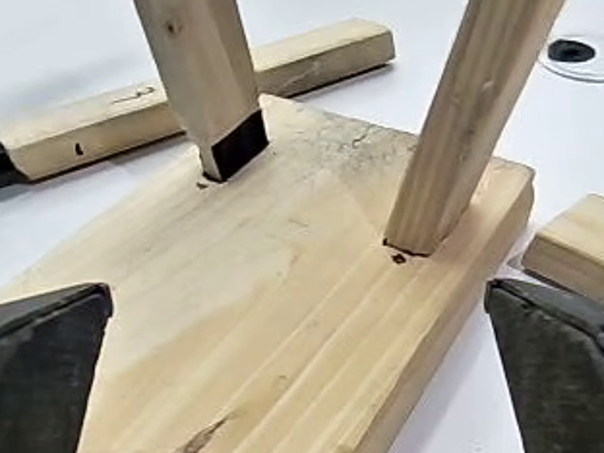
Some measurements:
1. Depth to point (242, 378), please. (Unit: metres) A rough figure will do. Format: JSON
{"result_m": 0.17}
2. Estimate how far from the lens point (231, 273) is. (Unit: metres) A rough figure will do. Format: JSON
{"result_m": 0.20}
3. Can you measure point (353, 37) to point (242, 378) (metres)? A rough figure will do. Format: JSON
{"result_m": 0.24}
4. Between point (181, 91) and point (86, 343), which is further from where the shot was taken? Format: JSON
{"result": "point (181, 91)"}
